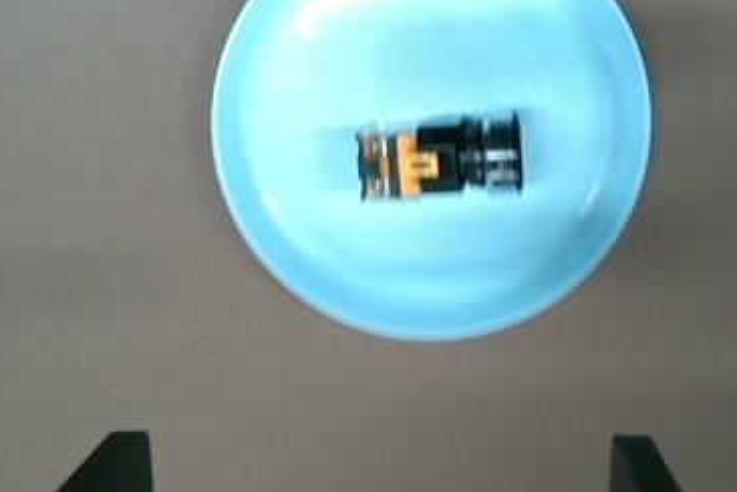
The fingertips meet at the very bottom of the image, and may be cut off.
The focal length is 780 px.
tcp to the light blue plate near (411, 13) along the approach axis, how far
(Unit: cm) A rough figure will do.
About 18 centimetres along the axis.
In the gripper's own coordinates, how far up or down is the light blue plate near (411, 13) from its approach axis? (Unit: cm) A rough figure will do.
Shift 12 centimetres up.
